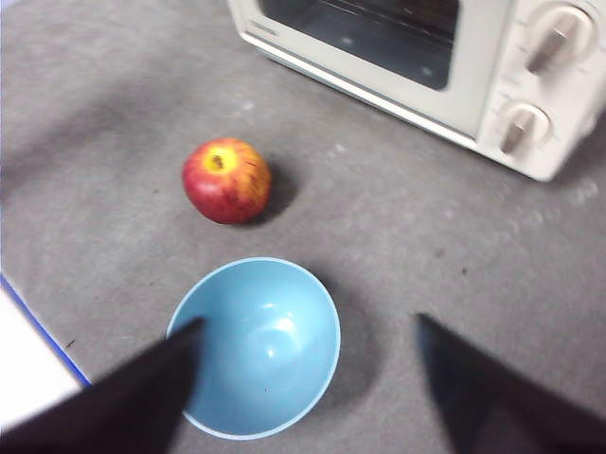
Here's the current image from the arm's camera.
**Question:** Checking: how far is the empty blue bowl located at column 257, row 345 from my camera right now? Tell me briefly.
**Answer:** Approximately 333 mm.

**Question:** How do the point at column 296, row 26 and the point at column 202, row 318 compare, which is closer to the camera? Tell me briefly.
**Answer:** the point at column 202, row 318

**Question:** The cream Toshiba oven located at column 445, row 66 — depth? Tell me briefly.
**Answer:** 332 mm or so.

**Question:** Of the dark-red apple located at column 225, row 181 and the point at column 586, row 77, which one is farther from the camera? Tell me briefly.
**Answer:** I think the dark-red apple located at column 225, row 181.

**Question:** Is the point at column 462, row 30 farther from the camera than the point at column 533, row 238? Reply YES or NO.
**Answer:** NO

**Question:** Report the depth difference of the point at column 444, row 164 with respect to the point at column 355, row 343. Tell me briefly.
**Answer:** It's 69 mm farther away.

